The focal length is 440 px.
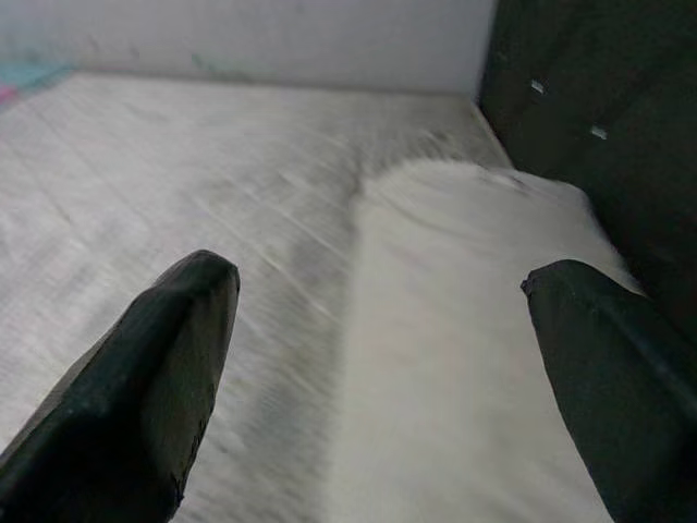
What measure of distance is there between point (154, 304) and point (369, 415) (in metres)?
0.30

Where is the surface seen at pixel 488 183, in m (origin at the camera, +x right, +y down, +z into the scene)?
(0.178, -0.094, 0.573)

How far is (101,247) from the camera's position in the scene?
67.1 cm

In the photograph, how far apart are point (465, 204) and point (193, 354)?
0.49m

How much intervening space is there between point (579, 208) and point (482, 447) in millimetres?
379

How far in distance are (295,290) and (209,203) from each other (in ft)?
0.91

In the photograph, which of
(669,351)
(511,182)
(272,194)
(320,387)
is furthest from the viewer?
(272,194)

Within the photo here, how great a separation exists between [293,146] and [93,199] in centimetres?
41.3

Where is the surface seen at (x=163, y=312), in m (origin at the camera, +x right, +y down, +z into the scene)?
(-0.029, 0.009, 0.069)

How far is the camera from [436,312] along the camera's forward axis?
0.39 m

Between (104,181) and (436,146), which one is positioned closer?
(104,181)

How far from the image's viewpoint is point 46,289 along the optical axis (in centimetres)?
59.5

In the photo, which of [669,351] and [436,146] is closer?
[669,351]

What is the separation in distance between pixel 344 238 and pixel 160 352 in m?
0.67

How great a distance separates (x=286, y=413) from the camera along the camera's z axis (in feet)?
1.54

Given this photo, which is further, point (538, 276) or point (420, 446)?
point (420, 446)

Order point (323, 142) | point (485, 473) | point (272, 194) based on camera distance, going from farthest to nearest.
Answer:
point (323, 142), point (272, 194), point (485, 473)

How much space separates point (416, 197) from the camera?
562 millimetres

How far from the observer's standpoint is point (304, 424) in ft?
1.52

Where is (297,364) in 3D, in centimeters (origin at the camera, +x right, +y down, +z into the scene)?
(-6.2, 12.7, 52.4)

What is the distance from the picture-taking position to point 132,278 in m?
0.62

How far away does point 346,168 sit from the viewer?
918 mm

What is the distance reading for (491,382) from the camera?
0.32 metres
